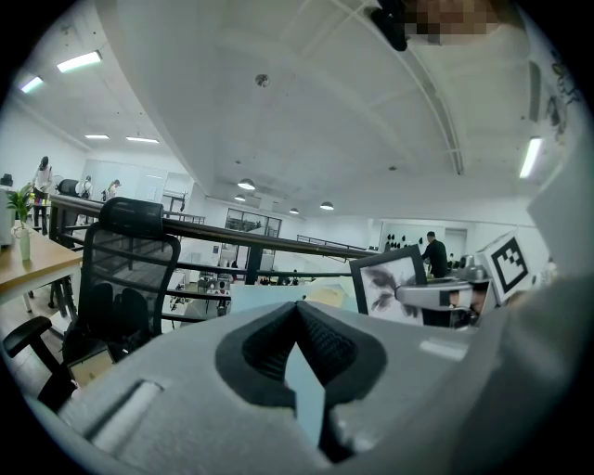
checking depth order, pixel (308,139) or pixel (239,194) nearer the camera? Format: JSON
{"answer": "pixel (308,139)"}
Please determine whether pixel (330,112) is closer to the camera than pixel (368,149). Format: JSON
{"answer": true}
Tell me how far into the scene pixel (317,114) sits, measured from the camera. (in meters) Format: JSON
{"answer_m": 2.18}
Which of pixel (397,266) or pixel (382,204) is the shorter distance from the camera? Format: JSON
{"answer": "pixel (397,266)"}
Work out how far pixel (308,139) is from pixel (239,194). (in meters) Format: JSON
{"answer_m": 4.16}
